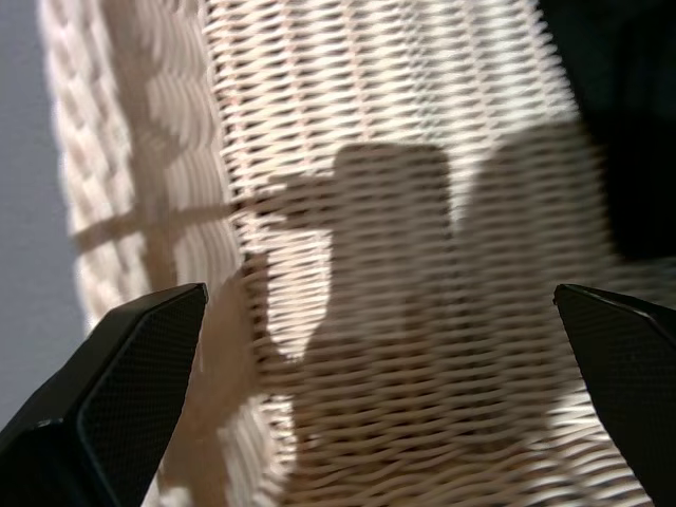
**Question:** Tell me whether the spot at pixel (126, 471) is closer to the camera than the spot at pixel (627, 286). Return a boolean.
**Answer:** true

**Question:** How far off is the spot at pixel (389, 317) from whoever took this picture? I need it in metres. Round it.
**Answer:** 0.16 meters

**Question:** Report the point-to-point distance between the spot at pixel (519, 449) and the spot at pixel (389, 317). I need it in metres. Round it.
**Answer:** 0.07 meters

